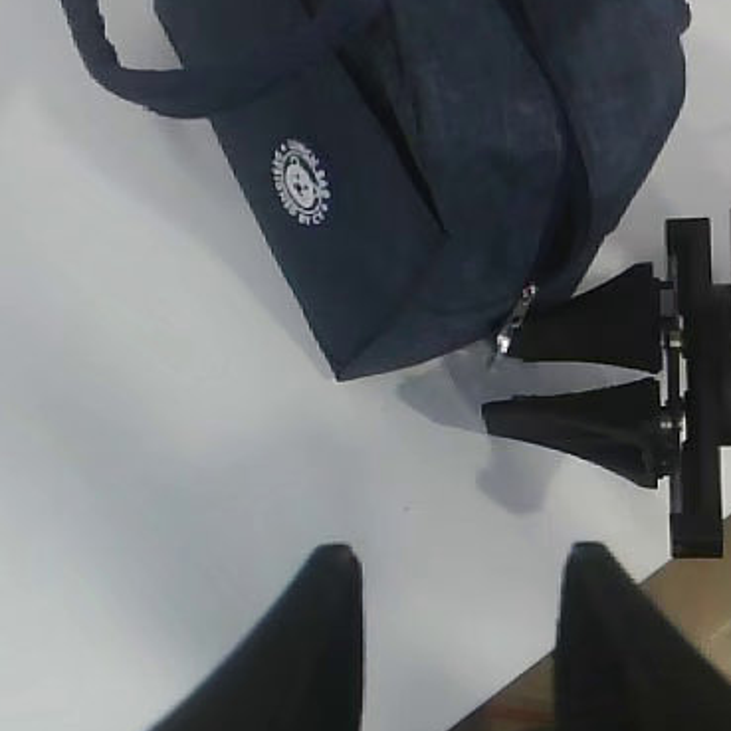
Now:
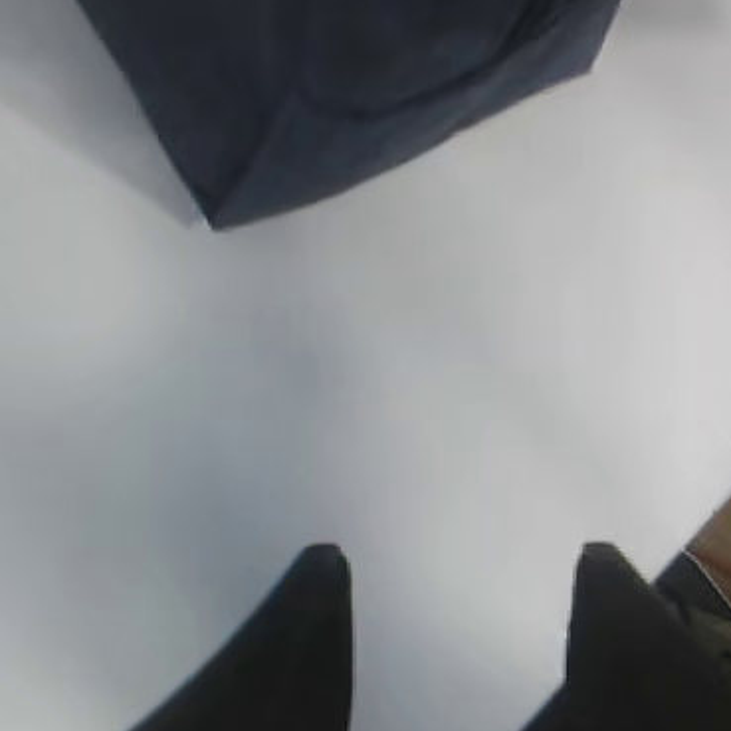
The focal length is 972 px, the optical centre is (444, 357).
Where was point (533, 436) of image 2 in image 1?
[507, 532]
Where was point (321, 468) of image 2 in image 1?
[365, 530]
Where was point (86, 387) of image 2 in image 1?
[231, 458]
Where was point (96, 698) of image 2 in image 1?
[206, 648]
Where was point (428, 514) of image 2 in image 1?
[430, 571]
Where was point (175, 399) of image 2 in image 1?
[282, 473]
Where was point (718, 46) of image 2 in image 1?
hidden
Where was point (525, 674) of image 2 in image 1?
[483, 689]
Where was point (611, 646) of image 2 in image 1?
on the gripper
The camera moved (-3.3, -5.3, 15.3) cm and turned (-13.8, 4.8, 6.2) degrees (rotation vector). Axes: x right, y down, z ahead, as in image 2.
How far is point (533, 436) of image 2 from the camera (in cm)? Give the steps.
Same point in image 1: (507, 532)
Lens distortion: small
Corrected for the turn = (507, 532) rotated by (13.8, -4.8, -6.2) degrees = (431, 293)
Shift in y = 293 − 436 = -143 px
Pixels from centre = 293 − 357 = -64 px
Depth = (focal length × move down − pixels from centre × move ahead) / shift = (972 × (-5.3) − (-64) × 15.3) / (-143) = (-5151.6 − (-979.2)) / (-143) = -4172.4 / (-143) = 29.2 cm
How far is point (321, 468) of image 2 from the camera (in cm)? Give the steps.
Same point in image 1: (365, 530)
Lens distortion: small
Corrected for the turn = (365, 530) rotated by (13.8, -4.8, -6.2) degrees = (290, 307)
Shift in y = 307 − 468 = -161 px
Pixels from centre = 307 − 357 = -50 px
Depth = (focal length × move down − pixels from centre × move ahead) / shift = (972 × (-5.3) − (-50) × 15.3) / (-161) = (-5151.6 − (-765)) / (-161) = -4386.6 / (-161) = 27.2 cm
